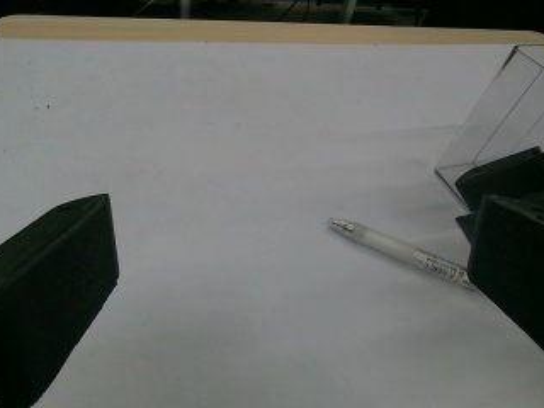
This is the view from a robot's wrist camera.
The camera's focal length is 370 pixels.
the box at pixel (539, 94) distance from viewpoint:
8 inches
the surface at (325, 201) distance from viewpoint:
10 inches
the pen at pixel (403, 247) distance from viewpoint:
9 inches
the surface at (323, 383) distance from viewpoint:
7 inches
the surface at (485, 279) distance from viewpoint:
3 inches
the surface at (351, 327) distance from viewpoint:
8 inches
